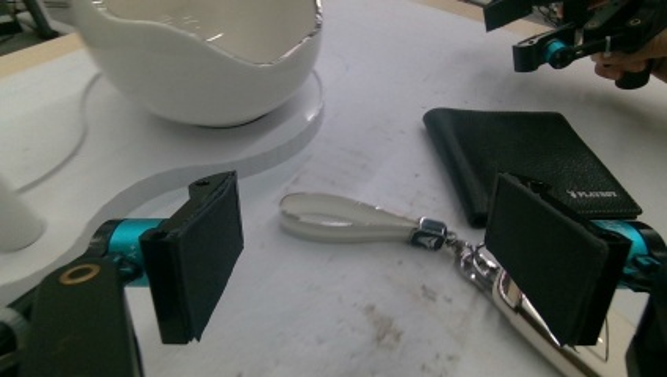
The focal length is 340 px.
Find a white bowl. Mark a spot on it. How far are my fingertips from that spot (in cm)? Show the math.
Where the fingertips would meet: at (362, 211), depth: about 11.4 cm
White bowl: at (210, 58), depth: about 15.8 cm
Ahead = object depth - fingertip depth = 15.8 - 11.4 = 4.4 cm
Right of the fingertips: about -6.7 cm
Down from the fingertips: about -6.8 cm
Distance = sqrt(ahead^2 + right^2 + down^2) = sqrt(4.4^2 + (-6.7)^2 + (-6.8)^2) = 10.5 cm
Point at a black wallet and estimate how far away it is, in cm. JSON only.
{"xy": [521, 143], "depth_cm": 23.4}
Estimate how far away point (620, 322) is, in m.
0.16
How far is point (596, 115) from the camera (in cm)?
30.9
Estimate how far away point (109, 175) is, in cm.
18.8
